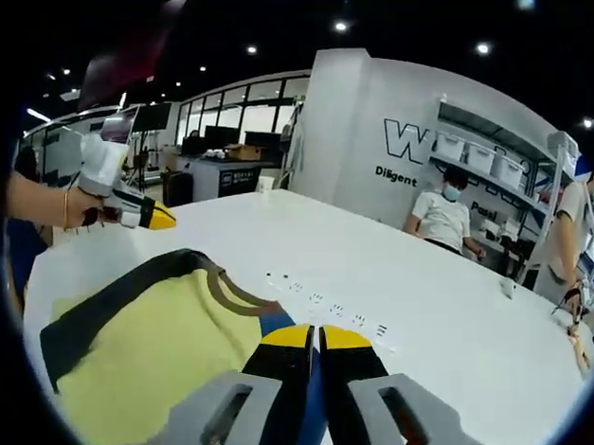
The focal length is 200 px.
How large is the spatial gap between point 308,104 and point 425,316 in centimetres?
277.0

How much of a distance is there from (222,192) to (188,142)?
45.42 inches

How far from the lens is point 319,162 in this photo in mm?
2485

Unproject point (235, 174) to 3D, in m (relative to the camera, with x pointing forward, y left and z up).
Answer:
(2.177, 0.706, 0.551)

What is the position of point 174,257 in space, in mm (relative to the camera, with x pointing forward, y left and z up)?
(299, 214, -57)

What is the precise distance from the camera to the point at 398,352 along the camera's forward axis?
0.226m

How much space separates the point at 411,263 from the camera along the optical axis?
0.507 meters

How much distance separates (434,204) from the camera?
1.254 metres

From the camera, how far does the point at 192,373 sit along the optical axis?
159 millimetres

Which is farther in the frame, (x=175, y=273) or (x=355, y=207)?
(x=355, y=207)

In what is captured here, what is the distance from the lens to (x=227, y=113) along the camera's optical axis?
4258 mm

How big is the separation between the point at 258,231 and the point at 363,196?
2194 millimetres

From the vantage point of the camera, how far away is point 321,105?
2.311m

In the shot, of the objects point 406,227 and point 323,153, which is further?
point 323,153

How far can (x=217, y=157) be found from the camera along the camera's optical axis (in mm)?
2130

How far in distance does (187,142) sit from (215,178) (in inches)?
41.38

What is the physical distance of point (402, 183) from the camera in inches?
86.15

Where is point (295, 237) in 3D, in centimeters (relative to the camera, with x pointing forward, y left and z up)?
(55.3, 0.5, -4.1)

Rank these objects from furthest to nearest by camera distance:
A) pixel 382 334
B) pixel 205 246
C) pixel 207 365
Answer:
pixel 205 246 → pixel 382 334 → pixel 207 365

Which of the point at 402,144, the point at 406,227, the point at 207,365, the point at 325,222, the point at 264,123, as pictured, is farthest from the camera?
the point at 264,123

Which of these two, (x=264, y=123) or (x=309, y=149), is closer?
(x=309, y=149)

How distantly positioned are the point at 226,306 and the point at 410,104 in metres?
2.751

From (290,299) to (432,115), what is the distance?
8.676ft
